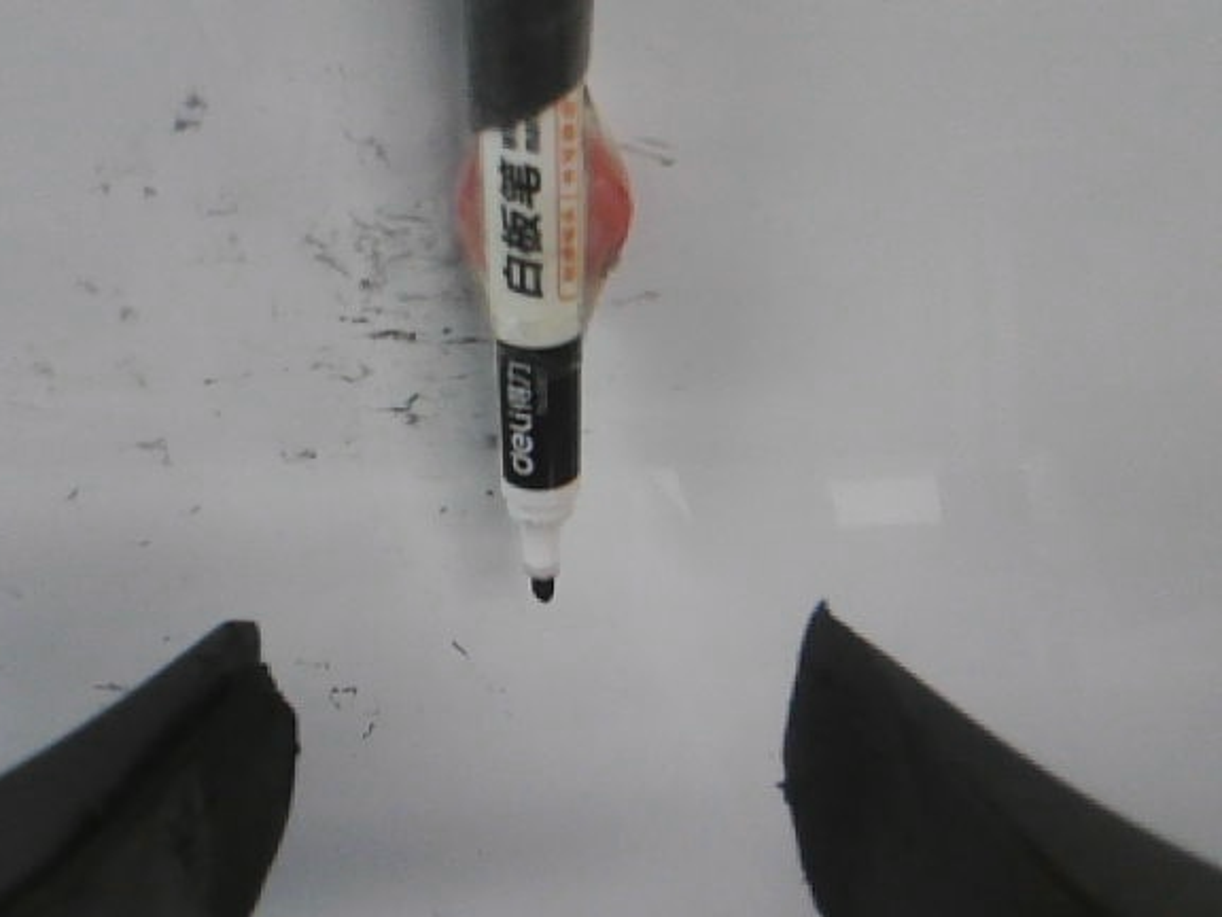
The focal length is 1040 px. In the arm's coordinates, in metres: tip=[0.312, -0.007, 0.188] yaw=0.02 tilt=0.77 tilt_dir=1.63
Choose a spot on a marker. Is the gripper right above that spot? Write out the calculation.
Marker: pixel (546, 206)
Where the gripper would land: (541, 859)
Error right in the image ~ 0.000 m
Error up in the image ~ 0.082 m
Image right, in the arm's axes = (cos(yaw), sin(yaw)) = (cos(0.02), sin(0.02)) = (1.000, 0.020)
Image up, in the arm's axes = (-sin(yaw), cos(yaw)) = (-0.020, 1.000)
Move = error right * image right + error up * image up = 0.000 * (1.000, 0.020) + 0.082 * (-0.020, 1.000) = (-0.002, 0.082) m
Goal = tip + move = (0.312, -0.007) + (-0.002, 0.082) = (0.310, 0.075) m
Distance to move = sqrt((-0.002)**2 + 0.082**2) = 0.082 m
Lined up (within 0.02 m)? 0.082 >= 0.02, so no
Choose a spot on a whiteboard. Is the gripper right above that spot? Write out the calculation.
Whiteboard: pixel (904, 351)
Where the gripper would land: (541, 859)
Error right in the image ~ 0.068 m
Error up in the image ~ 0.086 m
Image right, in the arm's axes = (cos(yaw), sin(yaw)) = (cos(0.02), sin(0.02)) = (1.000, 0.020)
Image up, in the arm's axes = (-sin(yaw), cos(yaw)) = (-0.020, 1.000)
Move = error right * image right + error up * image up = 0.068 * (1.000, 0.020) + 0.086 * (-0.020, 1.000) = (0.066, 0.087) m
Goal = tip + move = (0.312, -0.007) + (0.066, 0.087) = (0.378, 0.080) m
Distance to move = sqrt(0.066**2 + 0.087**2) = 0.109 m
Lined up (within 0.02 m)? 0.109 >= 0.02, so no
